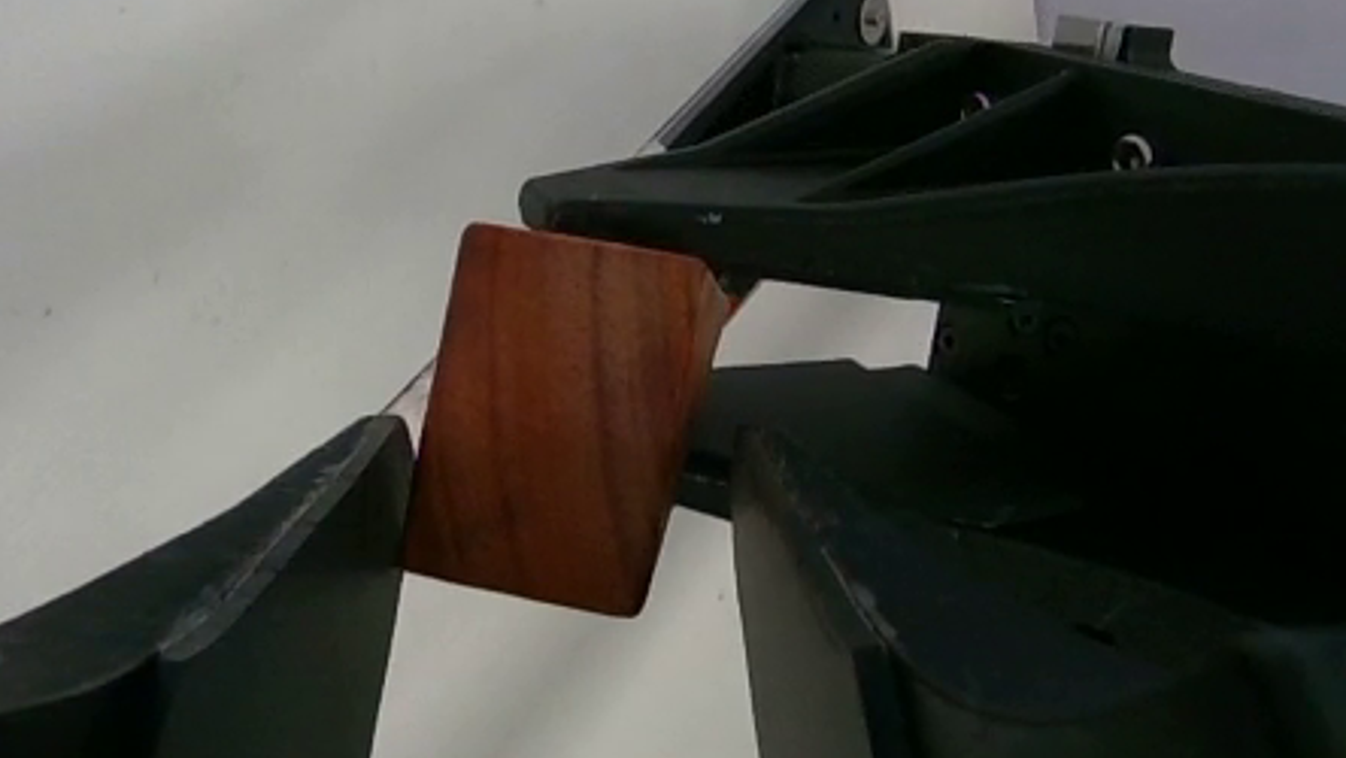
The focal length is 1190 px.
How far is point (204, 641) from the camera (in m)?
0.08
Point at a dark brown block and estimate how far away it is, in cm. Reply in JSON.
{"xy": [577, 350], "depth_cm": 13.7}
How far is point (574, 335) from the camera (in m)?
0.14
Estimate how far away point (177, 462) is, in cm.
40.1
